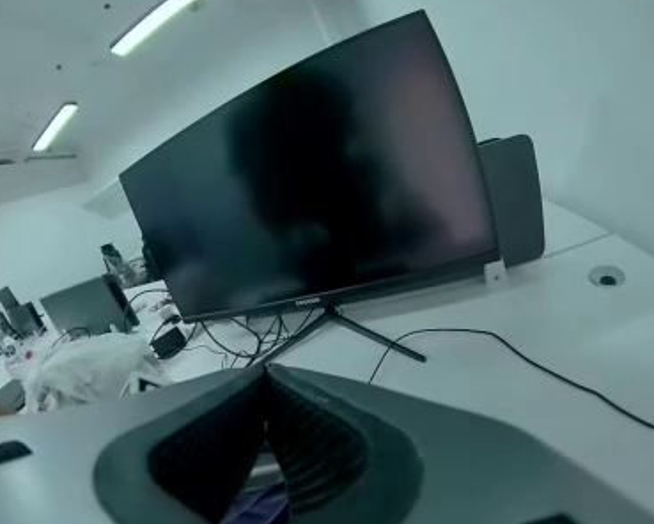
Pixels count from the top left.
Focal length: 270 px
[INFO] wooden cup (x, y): Can't see any wooden cup.
[INFO] the large dark monitor at pixel <314, 176> observed depth: 0.38 m.
